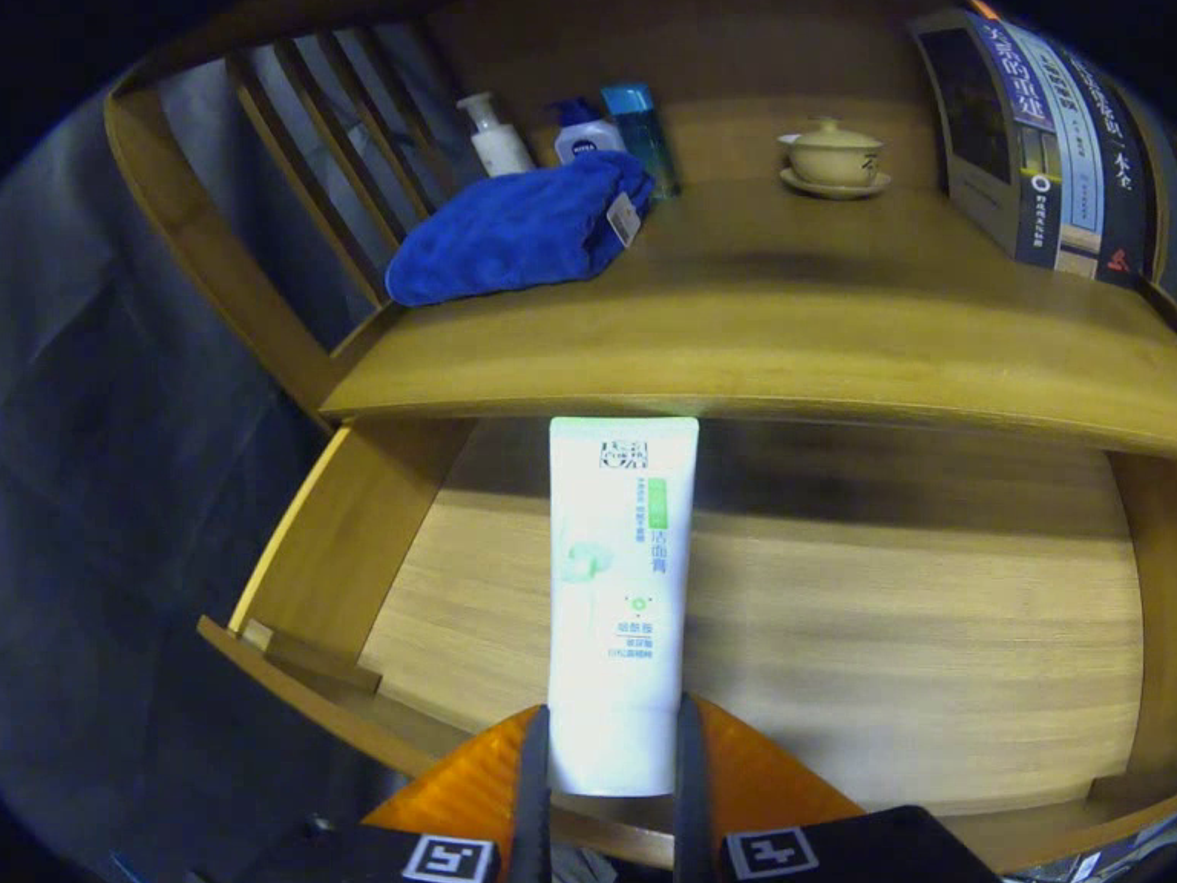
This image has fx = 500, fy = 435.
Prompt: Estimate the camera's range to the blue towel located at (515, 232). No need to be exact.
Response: ~273 mm.

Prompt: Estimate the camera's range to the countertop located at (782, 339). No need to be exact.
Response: ~212 mm.

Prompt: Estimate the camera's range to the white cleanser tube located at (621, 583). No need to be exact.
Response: ~131 mm.

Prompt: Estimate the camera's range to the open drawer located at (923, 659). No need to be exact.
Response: ~226 mm.

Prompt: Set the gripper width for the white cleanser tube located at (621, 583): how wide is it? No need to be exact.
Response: ~36 mm.

